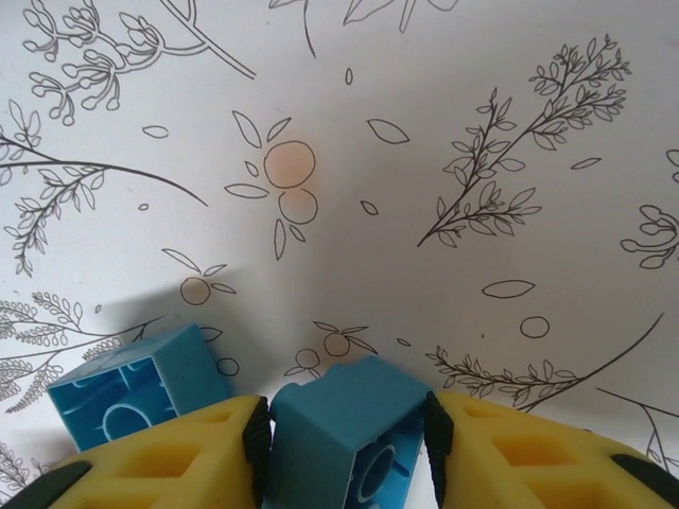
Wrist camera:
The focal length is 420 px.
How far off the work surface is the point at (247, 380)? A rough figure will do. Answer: Roughly 0 mm
